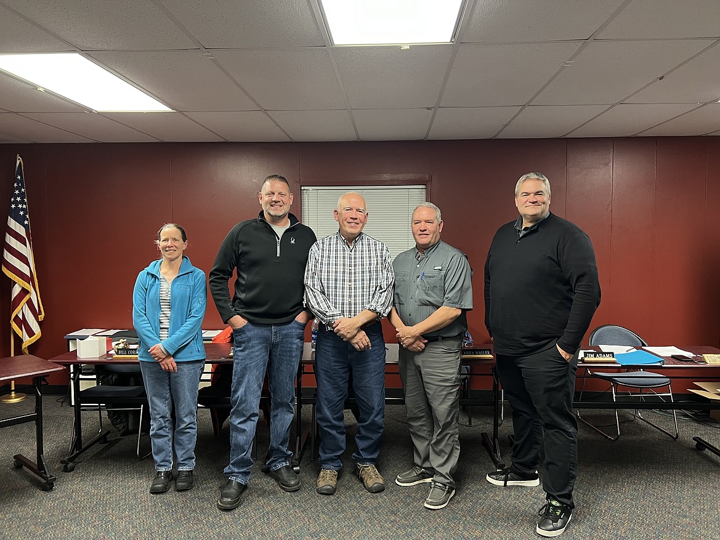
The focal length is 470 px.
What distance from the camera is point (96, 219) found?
5326 mm

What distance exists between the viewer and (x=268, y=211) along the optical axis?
3031 mm

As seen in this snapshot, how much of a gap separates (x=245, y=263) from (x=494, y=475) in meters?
2.19

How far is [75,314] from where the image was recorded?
5.38 metres

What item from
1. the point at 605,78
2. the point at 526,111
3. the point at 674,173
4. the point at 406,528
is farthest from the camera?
the point at 674,173

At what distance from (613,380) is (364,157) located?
328 cm

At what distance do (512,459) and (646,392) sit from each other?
279 cm

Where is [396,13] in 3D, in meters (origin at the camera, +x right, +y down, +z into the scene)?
(0.19, -1.30, 2.38)

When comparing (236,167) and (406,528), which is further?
(236,167)

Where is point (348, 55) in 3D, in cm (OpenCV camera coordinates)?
(-7, -130, 285)

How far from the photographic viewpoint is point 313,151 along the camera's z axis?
523 centimetres

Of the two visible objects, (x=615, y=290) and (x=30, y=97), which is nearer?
(x=30, y=97)

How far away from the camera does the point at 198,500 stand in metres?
2.94

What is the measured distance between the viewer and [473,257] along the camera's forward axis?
524 cm

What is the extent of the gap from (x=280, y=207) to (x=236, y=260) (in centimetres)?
45

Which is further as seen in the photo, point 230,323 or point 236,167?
point 236,167

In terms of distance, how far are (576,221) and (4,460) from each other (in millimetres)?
5633

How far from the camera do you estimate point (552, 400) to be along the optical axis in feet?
8.69

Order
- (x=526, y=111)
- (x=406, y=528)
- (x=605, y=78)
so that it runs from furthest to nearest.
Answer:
(x=526, y=111) > (x=605, y=78) > (x=406, y=528)

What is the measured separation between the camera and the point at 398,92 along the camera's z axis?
353 centimetres

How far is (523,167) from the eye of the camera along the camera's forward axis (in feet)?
16.8

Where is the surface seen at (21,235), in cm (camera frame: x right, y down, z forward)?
(-363, -37, 504)

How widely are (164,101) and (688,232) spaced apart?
5.34 meters
